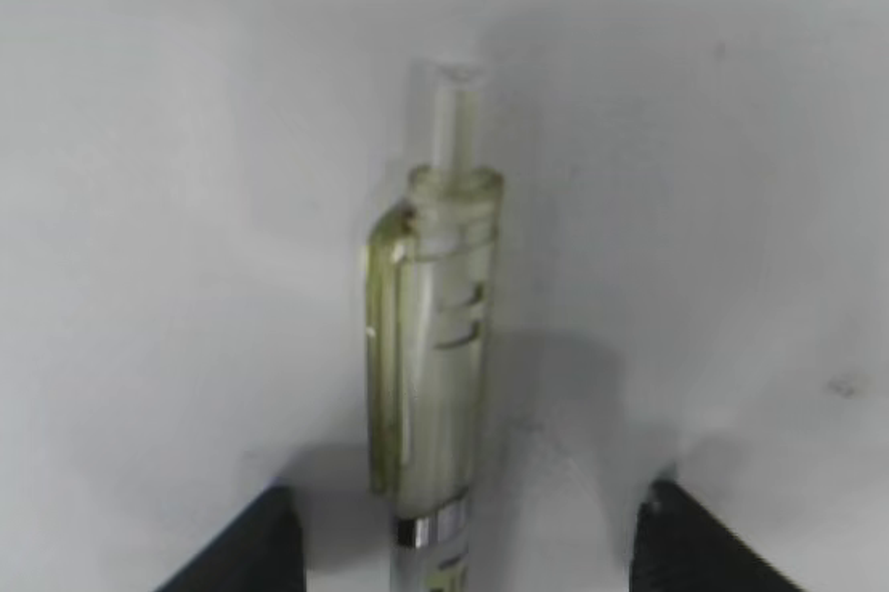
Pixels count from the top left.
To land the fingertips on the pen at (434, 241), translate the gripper 0.3 centimeters to the left, 4.7 centimeters up and 1.5 centimeters back.
